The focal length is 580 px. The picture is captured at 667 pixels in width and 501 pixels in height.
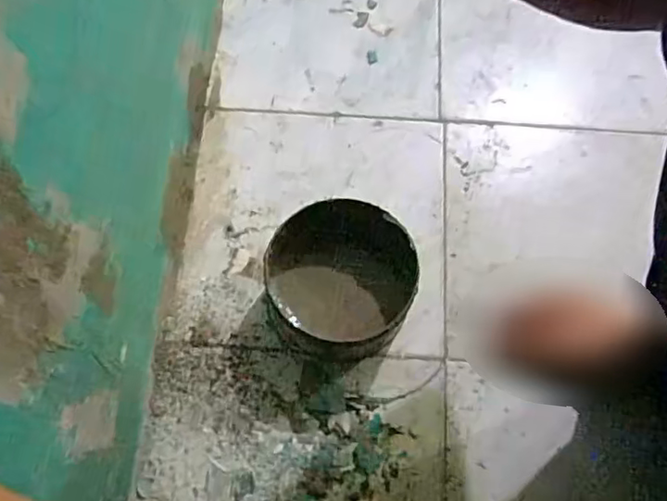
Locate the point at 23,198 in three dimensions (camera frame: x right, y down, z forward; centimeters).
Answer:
(-18.8, -3.1, 35.4)

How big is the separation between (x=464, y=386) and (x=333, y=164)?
0.969 ft

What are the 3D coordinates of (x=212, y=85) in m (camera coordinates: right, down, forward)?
(-0.148, -0.201, 0.718)

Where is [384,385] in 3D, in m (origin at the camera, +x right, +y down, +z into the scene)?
(0.053, 0.139, 0.587)

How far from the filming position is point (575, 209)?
0.66 metres

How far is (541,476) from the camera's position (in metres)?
0.55

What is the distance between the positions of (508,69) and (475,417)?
42.8 cm

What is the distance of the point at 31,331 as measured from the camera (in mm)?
368

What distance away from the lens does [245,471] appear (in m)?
0.56

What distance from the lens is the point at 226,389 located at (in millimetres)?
588

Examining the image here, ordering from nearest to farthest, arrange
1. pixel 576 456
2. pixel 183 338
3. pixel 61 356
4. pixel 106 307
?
pixel 61 356
pixel 106 307
pixel 576 456
pixel 183 338

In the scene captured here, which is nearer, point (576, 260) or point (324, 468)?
point (324, 468)

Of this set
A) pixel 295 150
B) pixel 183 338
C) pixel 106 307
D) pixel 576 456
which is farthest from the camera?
pixel 295 150

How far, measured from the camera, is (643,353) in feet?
1.87

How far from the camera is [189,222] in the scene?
669mm

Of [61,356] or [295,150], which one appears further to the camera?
[295,150]

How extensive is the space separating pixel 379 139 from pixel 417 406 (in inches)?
12.64

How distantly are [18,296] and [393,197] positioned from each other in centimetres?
42.4

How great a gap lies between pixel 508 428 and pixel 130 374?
0.39 meters

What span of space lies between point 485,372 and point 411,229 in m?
0.18

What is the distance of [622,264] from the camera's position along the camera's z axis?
2.022ft

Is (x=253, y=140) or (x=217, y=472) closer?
(x=217, y=472)

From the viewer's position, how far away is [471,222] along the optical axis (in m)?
0.66
